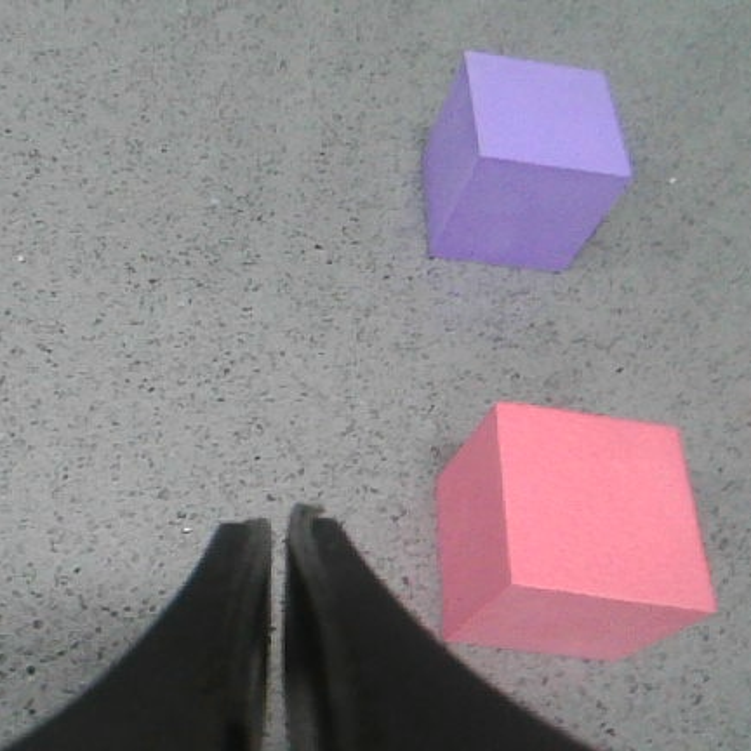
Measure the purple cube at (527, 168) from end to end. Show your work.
Physical size ≈ 8.3 cm
Edges: (516, 264), (540, 62)
Apparent size = sqrt((540 - 516)^2 + (264 - 62)^2) = 203 px
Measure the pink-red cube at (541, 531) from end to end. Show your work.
Physical size ≈ 8.0 cm
Edges: (438, 531), (697, 531)
Apparent size = 697 - 438 = 259 px
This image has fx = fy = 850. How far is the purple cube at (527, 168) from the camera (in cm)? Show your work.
Depth = focal length * physical size / apparent size = 850 * 8.3 / 203 = 34.8 cm
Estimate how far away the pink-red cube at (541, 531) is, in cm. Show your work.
Depth = focal length * physical size / apparent size = 850 * 8.0 / 259 = 26.3 cm
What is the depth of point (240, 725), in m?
0.084
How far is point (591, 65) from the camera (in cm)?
46.2
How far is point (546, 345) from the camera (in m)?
0.354
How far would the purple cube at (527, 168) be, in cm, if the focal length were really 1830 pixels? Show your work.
Depth = focal length * physical size / apparent size = 1830 * 8.3 / 203 = 74.8 cm
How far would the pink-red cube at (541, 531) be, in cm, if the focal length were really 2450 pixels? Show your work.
Depth = focal length * physical size / apparent size = 2450 * 8.0 / 259 = 75.7 cm
